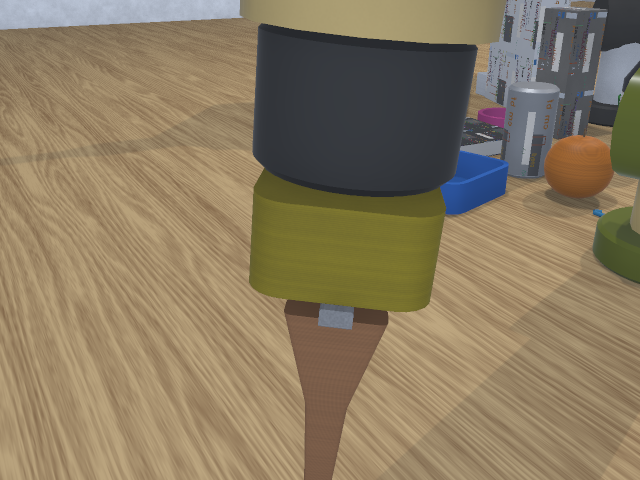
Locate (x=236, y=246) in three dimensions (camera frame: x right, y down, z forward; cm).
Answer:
(-8.8, 0.7, 67.5)

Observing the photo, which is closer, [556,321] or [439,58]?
[439,58]

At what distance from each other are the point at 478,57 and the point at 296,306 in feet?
6.157

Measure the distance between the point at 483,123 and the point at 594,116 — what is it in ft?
0.786

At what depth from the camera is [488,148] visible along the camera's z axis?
0.975 m

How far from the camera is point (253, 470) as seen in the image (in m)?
0.381

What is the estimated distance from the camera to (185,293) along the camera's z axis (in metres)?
0.581

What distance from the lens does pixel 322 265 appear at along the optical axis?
19.4 cm

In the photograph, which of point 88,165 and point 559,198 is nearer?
point 559,198

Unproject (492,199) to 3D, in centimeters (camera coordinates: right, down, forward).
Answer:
(21.7, -5.1, 80.4)

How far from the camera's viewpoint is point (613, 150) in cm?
59.5

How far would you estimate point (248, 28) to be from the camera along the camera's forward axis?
269.1 centimetres

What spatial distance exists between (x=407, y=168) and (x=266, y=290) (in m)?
0.058

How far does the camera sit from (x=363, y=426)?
41.7 cm

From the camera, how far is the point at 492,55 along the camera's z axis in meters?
1.332

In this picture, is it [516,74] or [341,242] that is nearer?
[341,242]

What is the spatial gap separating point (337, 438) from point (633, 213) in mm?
517
